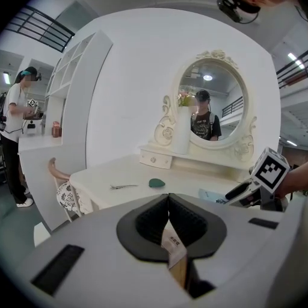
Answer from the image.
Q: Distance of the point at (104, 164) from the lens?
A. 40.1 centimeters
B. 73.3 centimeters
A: A.
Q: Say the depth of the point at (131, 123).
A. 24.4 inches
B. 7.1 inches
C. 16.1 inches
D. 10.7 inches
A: A.
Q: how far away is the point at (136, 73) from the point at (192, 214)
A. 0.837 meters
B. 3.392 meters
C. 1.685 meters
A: A.
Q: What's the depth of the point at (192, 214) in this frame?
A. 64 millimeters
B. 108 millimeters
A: A.
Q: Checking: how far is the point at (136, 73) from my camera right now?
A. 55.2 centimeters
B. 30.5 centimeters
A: A.
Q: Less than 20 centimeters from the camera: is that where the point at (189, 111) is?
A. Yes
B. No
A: B.
